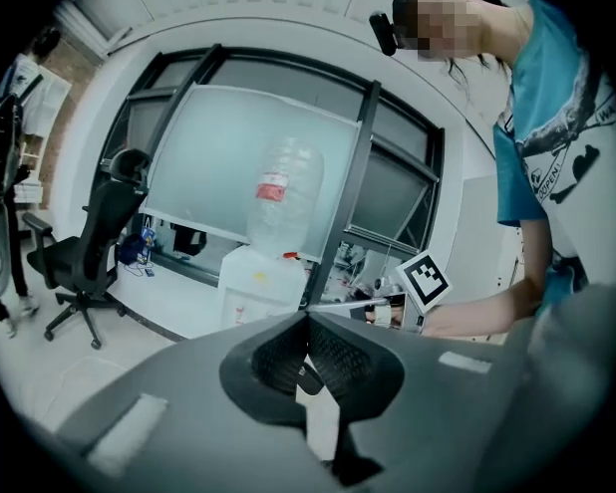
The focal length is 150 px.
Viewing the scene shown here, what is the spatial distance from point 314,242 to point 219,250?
2.658 feet

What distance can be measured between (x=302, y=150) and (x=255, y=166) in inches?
26.57

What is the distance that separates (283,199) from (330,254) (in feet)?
2.221

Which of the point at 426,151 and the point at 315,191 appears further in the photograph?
the point at 426,151

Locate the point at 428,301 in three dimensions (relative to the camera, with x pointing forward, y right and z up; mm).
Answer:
(146, 142, -66)

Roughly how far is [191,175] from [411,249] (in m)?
1.919

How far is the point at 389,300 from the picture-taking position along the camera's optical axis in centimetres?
17.1

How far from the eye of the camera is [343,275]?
153.8cm

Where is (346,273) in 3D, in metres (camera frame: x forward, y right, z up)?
(1.537, 0.400, -0.283)

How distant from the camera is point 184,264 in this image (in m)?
1.074

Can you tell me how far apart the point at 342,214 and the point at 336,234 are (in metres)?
0.150

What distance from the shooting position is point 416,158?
41.65 inches

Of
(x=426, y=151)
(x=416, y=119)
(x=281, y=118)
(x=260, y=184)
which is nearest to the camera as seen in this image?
(x=260, y=184)

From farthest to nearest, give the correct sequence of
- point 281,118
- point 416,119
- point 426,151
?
point 426,151, point 416,119, point 281,118

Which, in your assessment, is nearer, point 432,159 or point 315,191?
point 315,191

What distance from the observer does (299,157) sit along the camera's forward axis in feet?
1.556

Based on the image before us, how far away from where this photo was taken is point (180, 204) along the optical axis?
0.944 meters

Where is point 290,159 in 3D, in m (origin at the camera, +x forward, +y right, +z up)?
(0.469, -0.060, 0.296)

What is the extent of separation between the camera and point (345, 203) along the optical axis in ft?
3.417

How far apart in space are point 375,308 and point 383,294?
3.2 centimetres

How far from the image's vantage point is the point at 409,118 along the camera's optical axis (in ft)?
3.722

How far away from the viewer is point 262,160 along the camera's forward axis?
19.70 inches

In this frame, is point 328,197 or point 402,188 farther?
point 402,188
